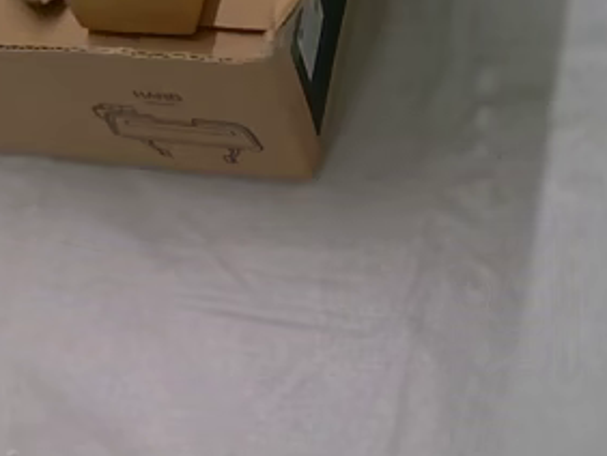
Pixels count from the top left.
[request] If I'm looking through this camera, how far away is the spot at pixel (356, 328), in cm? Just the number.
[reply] 34.2
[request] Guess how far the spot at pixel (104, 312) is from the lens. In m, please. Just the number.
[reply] 0.363
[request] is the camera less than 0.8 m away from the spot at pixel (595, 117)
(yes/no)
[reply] Yes
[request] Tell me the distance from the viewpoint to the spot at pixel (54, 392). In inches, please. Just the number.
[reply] 13.9
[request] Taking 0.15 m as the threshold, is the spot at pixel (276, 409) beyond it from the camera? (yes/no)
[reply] Yes
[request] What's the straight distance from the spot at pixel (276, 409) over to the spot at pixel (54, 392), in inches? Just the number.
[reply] 3.9
